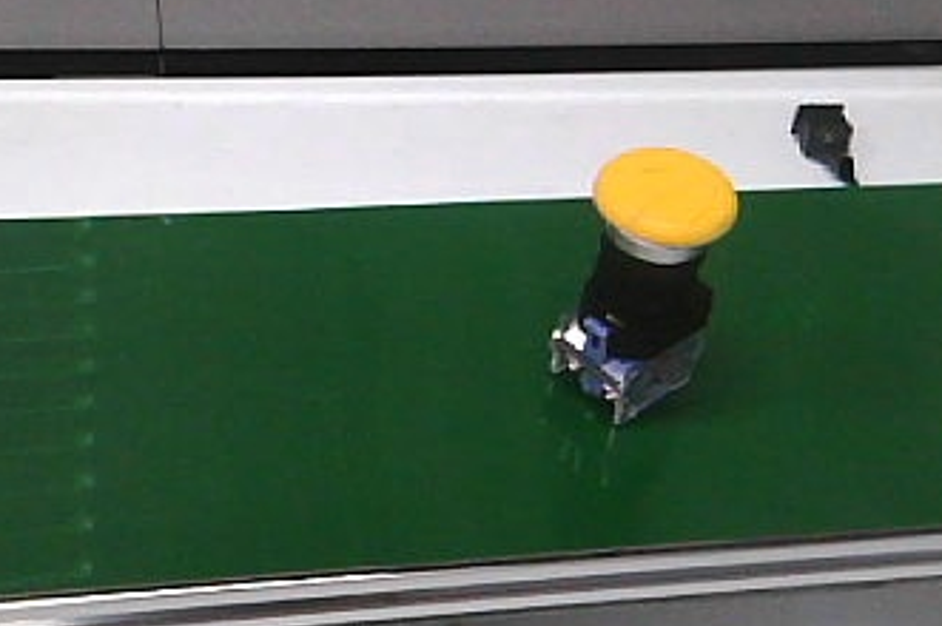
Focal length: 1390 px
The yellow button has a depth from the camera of 0.356 metres.
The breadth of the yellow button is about 0.037 metres.
